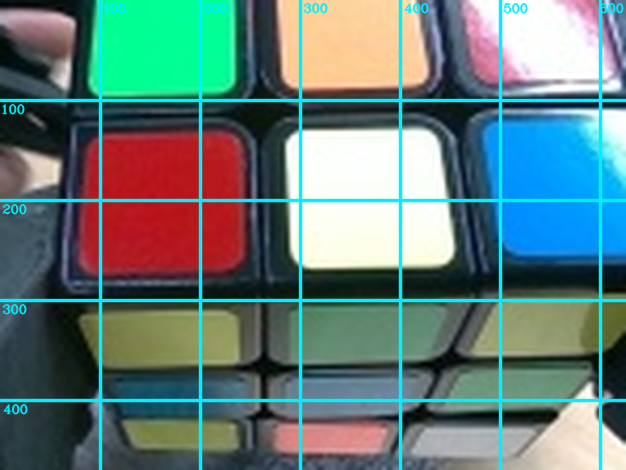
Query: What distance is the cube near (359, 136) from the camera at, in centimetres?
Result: 9 centimetres
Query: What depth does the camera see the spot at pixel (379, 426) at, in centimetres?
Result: 12 centimetres
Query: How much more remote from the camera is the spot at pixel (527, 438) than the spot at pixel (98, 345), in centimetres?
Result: 4 centimetres
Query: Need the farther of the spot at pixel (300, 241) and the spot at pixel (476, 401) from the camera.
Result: the spot at pixel (476, 401)
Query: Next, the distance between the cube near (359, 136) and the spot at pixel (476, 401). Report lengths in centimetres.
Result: 4 centimetres
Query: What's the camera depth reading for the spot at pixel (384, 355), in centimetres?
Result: 9 centimetres
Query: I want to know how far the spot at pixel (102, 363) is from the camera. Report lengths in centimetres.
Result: 9 centimetres
